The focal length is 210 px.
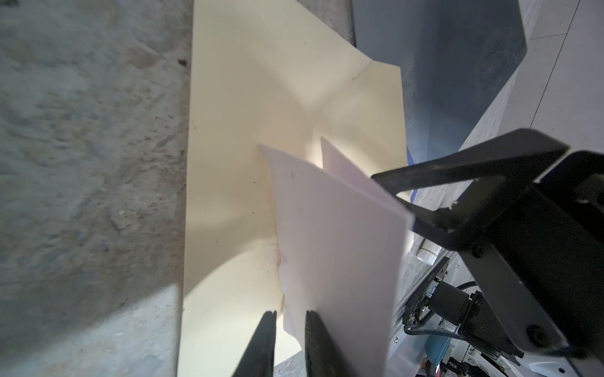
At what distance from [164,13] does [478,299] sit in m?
0.53

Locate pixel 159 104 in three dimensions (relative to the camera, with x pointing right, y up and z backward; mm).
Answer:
(-48, 33, -77)

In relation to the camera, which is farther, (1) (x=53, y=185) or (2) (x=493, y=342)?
(2) (x=493, y=342)

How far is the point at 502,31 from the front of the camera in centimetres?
16.2

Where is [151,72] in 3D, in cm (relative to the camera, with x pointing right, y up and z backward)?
(-4.8, 4.2, -7.3)

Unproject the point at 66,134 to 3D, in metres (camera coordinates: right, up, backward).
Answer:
(-0.069, 0.019, -0.065)

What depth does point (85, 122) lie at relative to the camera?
6.6cm

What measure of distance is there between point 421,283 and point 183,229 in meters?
0.47

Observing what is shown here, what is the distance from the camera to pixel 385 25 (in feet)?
0.44

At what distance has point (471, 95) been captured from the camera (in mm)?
204

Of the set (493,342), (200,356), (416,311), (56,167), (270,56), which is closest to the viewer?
(56,167)

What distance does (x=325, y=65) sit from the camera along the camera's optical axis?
113mm

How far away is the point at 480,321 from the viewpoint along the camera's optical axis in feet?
1.18

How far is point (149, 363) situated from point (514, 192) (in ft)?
0.62

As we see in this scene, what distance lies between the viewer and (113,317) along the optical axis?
8.7 centimetres

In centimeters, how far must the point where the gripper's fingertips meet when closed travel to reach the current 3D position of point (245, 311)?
5.1

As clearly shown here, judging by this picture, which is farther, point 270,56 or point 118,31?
point 270,56

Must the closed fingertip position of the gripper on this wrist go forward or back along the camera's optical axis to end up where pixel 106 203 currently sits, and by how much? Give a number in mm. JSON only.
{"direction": "back", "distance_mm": 19}

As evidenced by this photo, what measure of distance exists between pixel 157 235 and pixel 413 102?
0.725 feet

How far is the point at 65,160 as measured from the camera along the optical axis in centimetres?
6.6

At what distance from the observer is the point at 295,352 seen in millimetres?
186

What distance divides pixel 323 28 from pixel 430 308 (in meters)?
0.52

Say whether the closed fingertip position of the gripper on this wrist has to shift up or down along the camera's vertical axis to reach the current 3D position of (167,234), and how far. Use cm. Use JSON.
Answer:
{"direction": "up", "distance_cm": 3.7}

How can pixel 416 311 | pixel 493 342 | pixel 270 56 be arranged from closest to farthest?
pixel 270 56
pixel 493 342
pixel 416 311

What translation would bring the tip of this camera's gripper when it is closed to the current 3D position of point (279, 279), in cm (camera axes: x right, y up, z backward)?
(-0.8, 0.1, -5.0)

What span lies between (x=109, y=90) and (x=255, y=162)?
0.06 meters

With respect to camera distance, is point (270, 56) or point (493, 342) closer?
point (270, 56)
